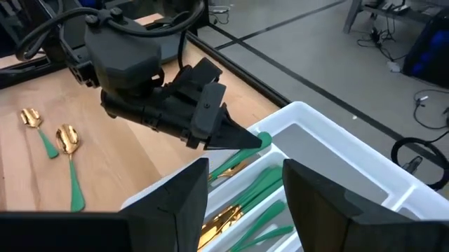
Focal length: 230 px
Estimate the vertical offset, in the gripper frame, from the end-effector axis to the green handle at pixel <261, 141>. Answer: 0.073 meters down
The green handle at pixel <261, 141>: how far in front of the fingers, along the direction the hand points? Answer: 0.193 meters
